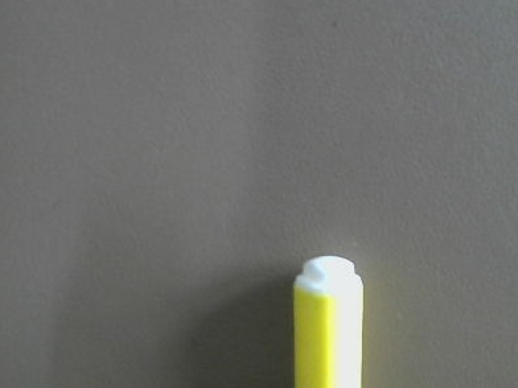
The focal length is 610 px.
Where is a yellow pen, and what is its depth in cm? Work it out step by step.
Location: (329, 288)
Edges: (295, 378), (360, 378)
Size in pixels = 360 − 295 = 65 px
True size ≈ 1.6 cm
Depth = focal length × true size ÷ size in pixels = 610 × 1.6 ÷ 65 = 15.0 cm
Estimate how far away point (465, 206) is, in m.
0.15
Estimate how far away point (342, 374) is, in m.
0.14
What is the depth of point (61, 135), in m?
0.15
